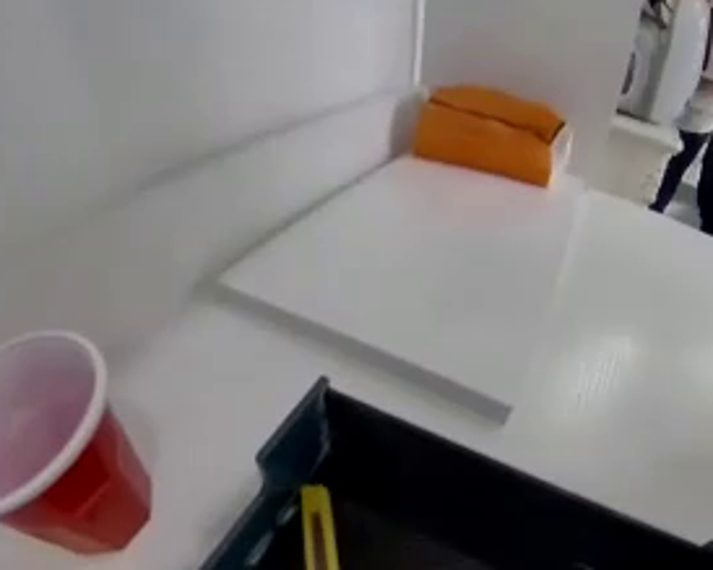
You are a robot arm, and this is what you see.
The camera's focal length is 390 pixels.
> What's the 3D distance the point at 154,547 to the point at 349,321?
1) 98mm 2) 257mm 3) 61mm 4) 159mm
4
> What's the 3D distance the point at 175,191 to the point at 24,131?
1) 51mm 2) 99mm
2
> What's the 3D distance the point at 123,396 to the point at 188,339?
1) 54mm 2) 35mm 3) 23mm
1
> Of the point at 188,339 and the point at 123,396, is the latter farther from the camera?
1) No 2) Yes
1
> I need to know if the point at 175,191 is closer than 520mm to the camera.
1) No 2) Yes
2
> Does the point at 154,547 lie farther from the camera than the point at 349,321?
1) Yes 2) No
2
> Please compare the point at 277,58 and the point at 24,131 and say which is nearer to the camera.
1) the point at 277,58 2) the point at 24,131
2
